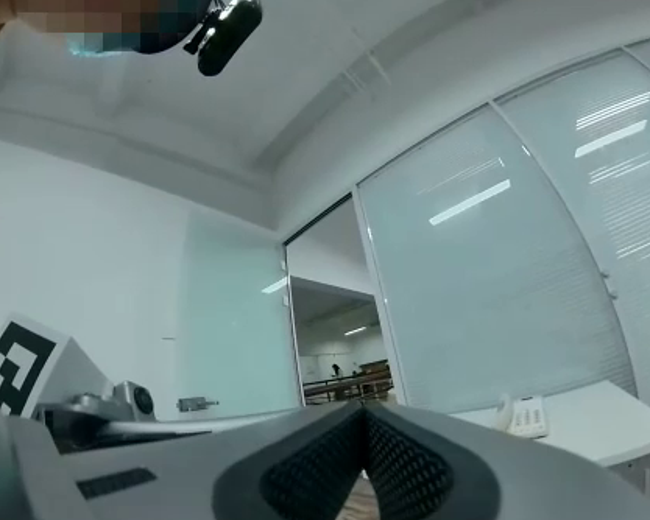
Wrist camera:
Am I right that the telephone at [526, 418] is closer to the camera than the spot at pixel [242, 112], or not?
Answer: Yes.
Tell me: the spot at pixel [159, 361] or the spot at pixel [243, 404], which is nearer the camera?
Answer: The closer one is the spot at pixel [159, 361].
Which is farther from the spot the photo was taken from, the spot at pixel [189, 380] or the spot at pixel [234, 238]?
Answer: The spot at pixel [234, 238].
